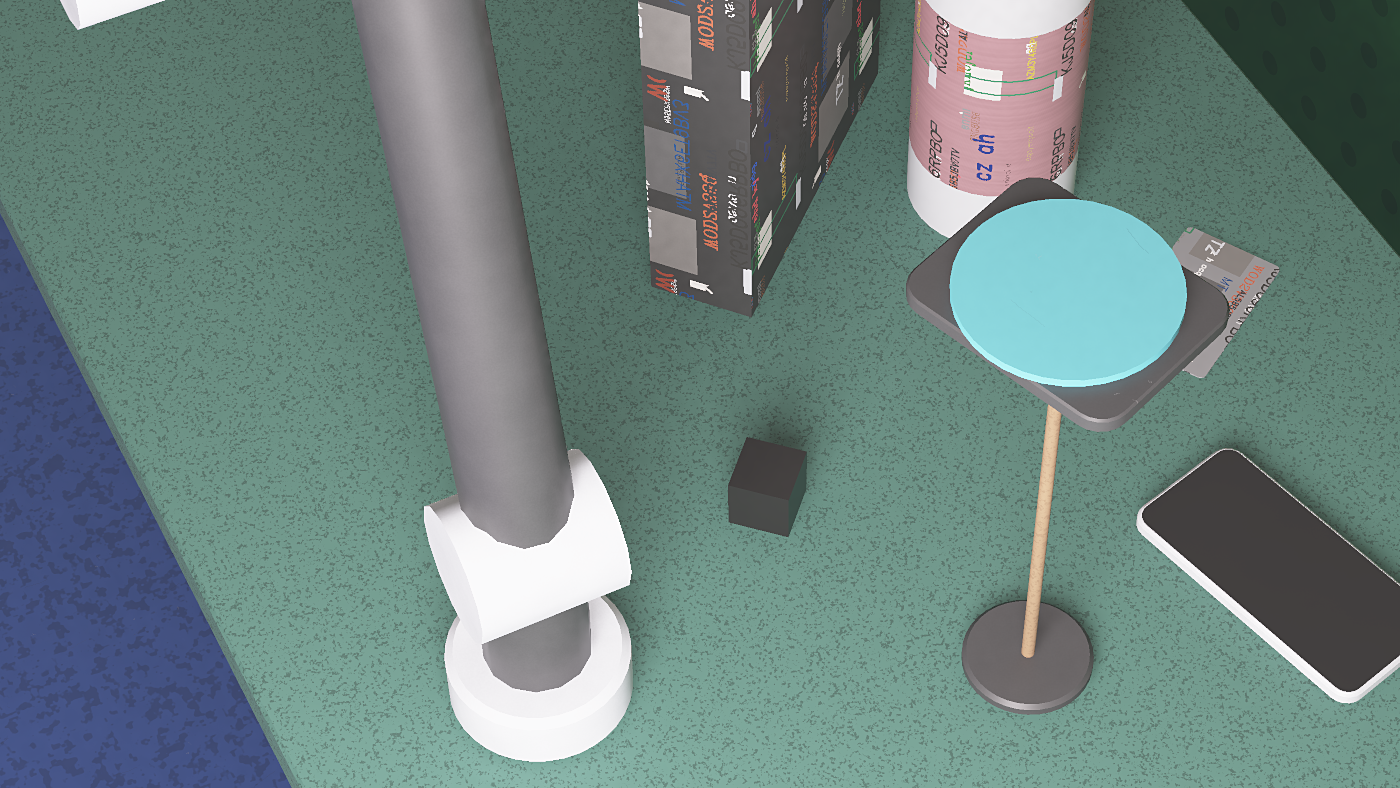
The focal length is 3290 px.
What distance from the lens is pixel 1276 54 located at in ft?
7.742

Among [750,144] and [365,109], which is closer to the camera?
[750,144]

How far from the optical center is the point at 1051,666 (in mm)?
1536

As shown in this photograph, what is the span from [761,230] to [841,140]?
0.124 meters

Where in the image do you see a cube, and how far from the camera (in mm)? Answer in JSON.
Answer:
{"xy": [767, 487], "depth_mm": 1574}

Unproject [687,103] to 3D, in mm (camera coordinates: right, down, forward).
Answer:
(-6, -139, 1569)

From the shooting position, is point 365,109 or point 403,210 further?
point 365,109

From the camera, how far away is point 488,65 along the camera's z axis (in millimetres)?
1271

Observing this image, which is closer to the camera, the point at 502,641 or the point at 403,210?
the point at 403,210

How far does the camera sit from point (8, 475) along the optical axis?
8.967 feet

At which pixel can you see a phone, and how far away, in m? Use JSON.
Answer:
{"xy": [1281, 572], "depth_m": 1.566}

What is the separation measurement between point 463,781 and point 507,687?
0.164ft

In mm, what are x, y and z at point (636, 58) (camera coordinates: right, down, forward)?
(-35, -183, 1791)

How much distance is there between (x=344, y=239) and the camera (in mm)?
1715

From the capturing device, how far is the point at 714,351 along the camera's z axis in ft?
5.463

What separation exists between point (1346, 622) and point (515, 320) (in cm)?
45.3

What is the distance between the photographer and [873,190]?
1730 mm

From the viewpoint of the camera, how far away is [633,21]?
5.933 ft

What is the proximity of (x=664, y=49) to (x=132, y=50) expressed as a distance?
0.391 m
